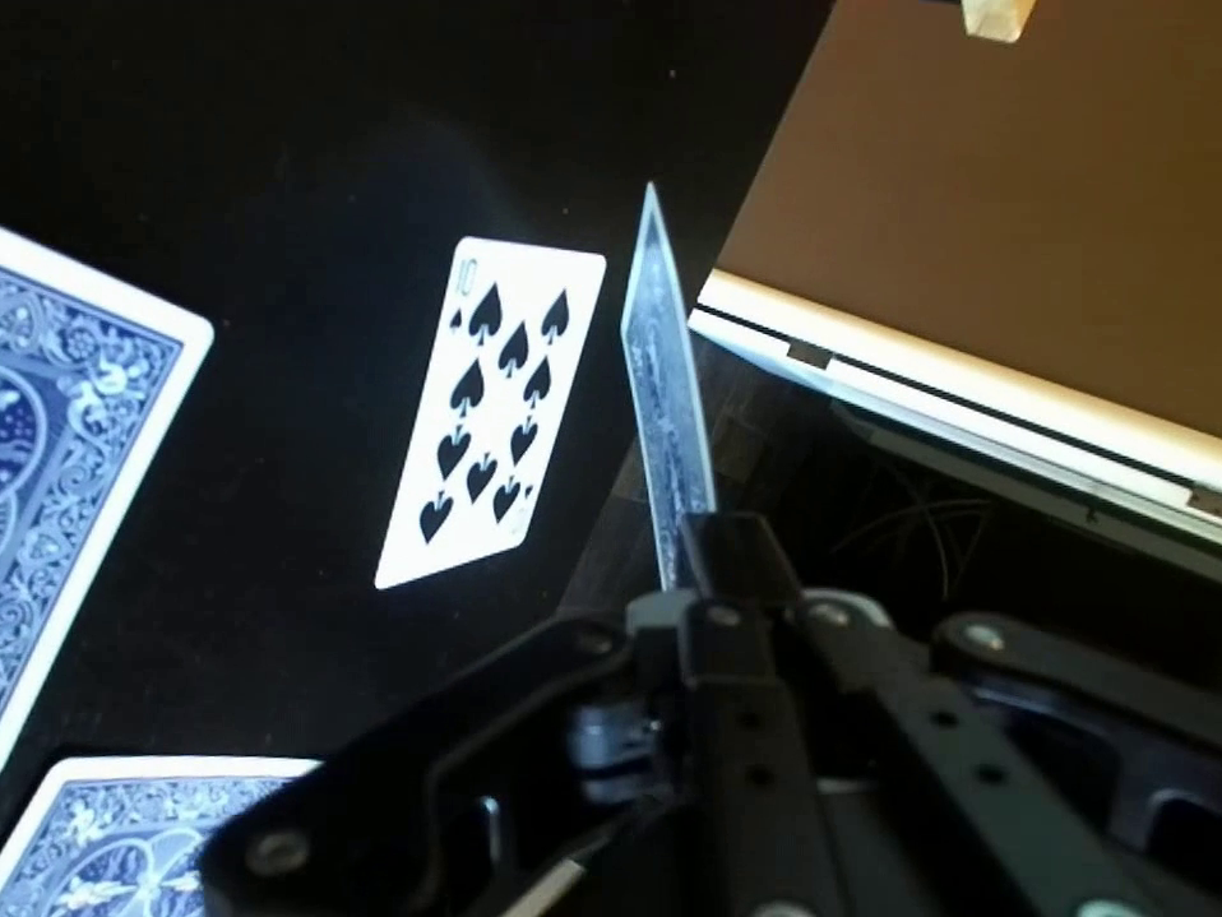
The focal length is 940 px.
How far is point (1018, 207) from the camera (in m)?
1.714
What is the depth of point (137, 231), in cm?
14.8
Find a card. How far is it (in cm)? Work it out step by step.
Position in the image: (519, 300)
Endpoints: (455, 566), (532, 246)
Apparent span = sqrt((532 - 455)^2 + (566 - 246)^2) = 329 px
Physical span: about 9.0 cm
Depth = focal length * physical span / apparent span = 940 * 9.0 / 329 = 25.7 cm
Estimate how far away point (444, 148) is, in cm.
19.7
